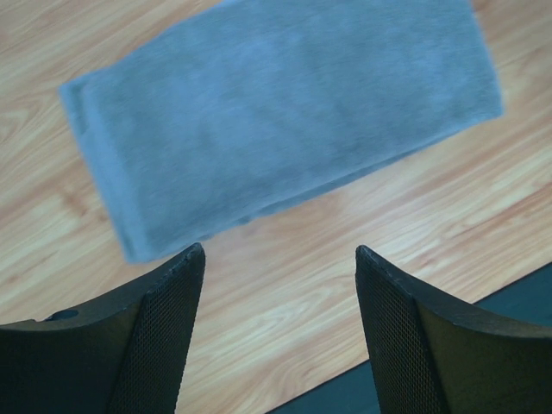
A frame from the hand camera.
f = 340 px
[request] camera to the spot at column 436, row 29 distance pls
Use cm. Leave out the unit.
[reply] 29.0
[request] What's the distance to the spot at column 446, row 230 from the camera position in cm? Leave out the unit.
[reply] 32.6
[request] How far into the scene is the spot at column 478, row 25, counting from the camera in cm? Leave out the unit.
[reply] 29.0
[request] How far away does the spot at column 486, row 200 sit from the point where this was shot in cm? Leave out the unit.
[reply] 32.3
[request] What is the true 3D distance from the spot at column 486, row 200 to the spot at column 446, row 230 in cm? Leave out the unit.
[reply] 4.8
